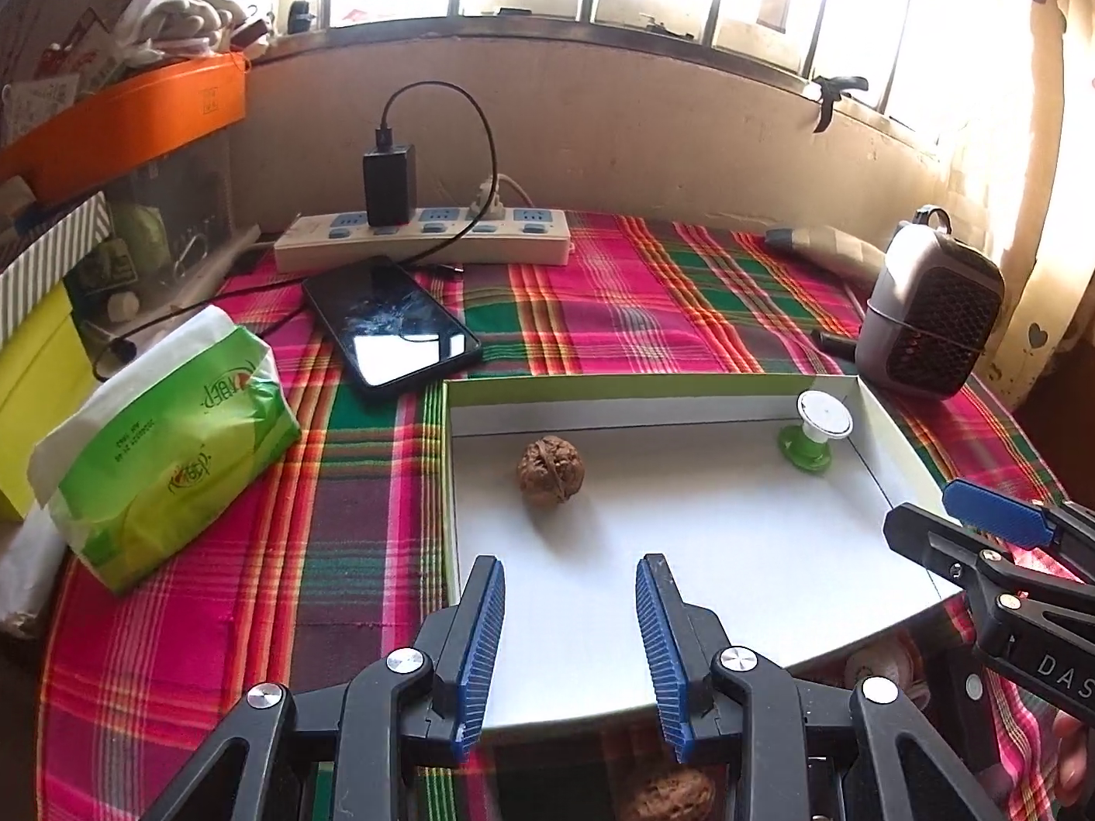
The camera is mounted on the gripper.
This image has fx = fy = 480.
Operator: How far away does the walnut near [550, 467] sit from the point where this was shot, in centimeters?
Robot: about 19.0 cm
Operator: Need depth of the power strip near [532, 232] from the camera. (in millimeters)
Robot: about 355 mm
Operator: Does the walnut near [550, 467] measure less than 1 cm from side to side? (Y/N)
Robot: N
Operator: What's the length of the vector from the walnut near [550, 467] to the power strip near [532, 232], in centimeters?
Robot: about 24.5 cm
